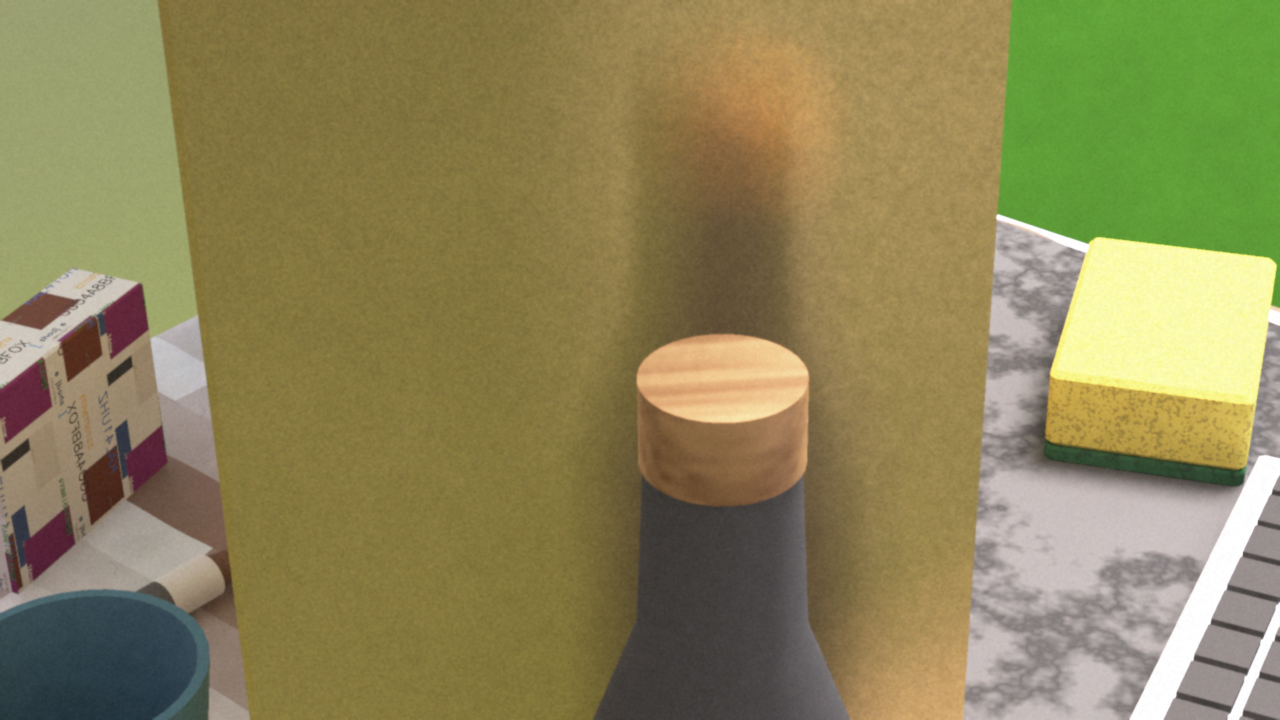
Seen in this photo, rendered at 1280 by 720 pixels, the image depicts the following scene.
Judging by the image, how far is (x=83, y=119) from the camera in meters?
2.56

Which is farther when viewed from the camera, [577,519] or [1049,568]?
[1049,568]

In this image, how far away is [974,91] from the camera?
0.44m

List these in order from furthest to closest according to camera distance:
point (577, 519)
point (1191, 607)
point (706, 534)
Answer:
point (1191, 607)
point (577, 519)
point (706, 534)

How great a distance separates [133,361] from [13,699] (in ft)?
0.63

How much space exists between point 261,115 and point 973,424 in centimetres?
15.6

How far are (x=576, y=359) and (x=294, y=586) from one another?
8.6cm

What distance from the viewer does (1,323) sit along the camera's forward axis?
75.5 cm

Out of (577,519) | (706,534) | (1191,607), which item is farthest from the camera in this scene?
(1191,607)

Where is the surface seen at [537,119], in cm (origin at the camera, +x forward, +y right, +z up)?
(45.1, -2.0, 4.6)

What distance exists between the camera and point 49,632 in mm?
614

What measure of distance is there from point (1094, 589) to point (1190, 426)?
2.99 inches

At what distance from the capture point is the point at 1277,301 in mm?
1183

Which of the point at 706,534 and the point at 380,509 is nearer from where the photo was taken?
the point at 706,534

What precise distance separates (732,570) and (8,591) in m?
0.41

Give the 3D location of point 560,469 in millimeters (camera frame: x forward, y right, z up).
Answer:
(491, -17, -23)

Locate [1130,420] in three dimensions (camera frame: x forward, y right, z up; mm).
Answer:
(786, 164, -20)

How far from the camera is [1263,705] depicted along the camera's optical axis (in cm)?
66.3

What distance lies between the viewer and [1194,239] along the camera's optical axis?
1.20 m

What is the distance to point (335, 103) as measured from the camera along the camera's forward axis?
0.45m

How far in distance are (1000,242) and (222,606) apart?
14.28 inches

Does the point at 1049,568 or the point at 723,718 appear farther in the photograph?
the point at 1049,568

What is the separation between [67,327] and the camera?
2.468 ft
